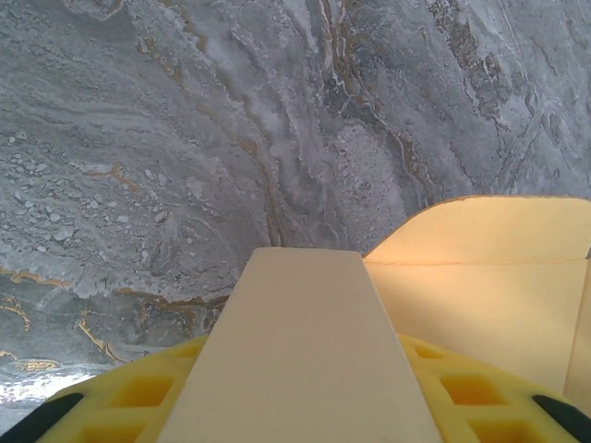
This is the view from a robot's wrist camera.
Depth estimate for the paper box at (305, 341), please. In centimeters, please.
Approximately 7.2 centimeters.
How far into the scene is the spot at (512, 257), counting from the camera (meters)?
Approximately 0.146 meters.
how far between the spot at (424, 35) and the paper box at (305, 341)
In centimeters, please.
Approximately 23.6 centimeters.
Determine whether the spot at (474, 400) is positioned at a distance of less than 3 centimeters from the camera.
No.
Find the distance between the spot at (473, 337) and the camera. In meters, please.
Approximately 0.158 meters.
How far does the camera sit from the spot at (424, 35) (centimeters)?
Approximately 23.8 centimeters.
